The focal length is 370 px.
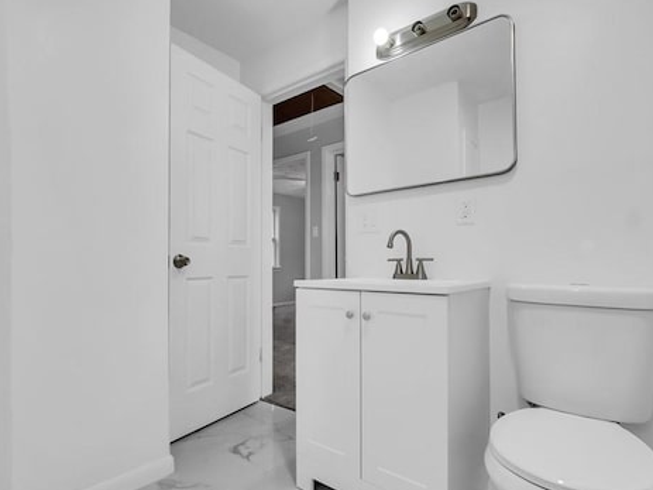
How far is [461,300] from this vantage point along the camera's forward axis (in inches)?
47.7

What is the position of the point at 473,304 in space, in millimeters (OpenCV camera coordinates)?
(499, 206, 1307)

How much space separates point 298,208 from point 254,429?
6.07 metres

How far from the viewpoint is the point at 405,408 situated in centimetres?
118

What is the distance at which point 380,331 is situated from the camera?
1.24 metres

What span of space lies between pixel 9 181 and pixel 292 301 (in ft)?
21.7

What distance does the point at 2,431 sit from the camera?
1.71 feet

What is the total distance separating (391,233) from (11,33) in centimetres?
152

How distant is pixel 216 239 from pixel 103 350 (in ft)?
2.84

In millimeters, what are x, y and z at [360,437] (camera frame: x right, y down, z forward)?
(113, 662, 1271)

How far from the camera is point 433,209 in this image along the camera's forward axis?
1.63 meters

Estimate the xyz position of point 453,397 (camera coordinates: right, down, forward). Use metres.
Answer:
(0.38, 0.46, 1.13)

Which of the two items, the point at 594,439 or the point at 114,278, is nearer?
the point at 594,439

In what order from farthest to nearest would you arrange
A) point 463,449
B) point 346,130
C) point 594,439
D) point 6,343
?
point 346,130 → point 463,449 → point 594,439 → point 6,343

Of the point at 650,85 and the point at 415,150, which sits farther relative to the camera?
the point at 415,150

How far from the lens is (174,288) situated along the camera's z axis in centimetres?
183

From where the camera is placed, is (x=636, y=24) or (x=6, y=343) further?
(x=636, y=24)

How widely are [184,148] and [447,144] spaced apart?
1264 mm

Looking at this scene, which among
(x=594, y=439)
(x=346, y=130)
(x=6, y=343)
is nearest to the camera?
(x=6, y=343)

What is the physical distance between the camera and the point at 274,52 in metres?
2.44

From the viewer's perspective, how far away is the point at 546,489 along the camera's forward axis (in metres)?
0.82

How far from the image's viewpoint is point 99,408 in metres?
1.31

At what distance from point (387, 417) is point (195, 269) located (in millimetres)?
1228
